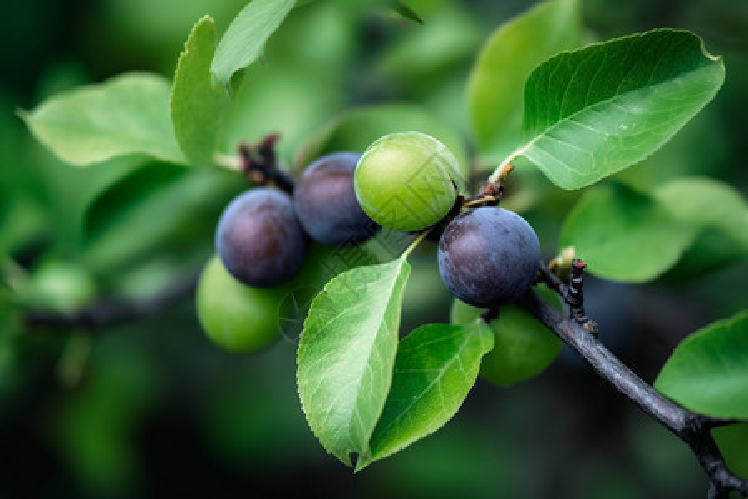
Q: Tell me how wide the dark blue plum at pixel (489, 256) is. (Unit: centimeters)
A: 2.3 centimeters
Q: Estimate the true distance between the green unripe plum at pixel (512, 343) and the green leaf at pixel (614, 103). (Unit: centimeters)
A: 6.3 centimeters
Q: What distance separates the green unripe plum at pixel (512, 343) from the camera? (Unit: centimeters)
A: 25.8 centimeters
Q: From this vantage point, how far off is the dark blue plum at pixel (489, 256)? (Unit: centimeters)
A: 23.4 centimeters
